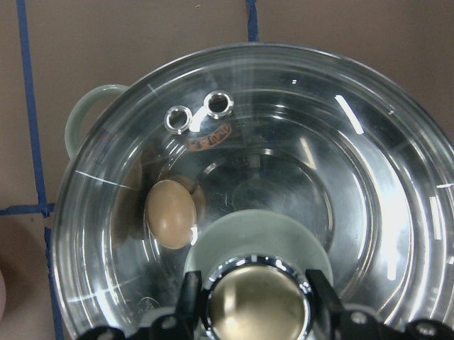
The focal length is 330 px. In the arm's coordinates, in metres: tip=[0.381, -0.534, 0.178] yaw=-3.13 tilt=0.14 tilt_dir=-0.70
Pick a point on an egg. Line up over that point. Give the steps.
Egg: pixel (171, 215)
Where the gripper would land: (253, 290)
Error right in the picture ≈ -0.068 m
Error up in the picture ≈ 0.023 m
Picture right, in the arm's axes = (cos(yaw), sin(yaw)) = (cos(-3.13), sin(-3.13)) = (-1.000, -0.012)
Picture up, in the arm's axes = (-sin(yaw), cos(yaw)) = (0.012, -1.000)
Move = error right × picture right + error up × picture up = -0.068 × (-1.000, -0.012) + 0.023 × (0.012, -1.000) = (0.068, -0.022) m
New position = tip + move = (0.381, -0.534) + (0.068, -0.022) = (0.449, -0.556) m
Distance to move = √(0.068² + (-0.022)²) = 0.071 m
Lined up already (within 0.02 m)? 0.071 ≥ 0.02, so no
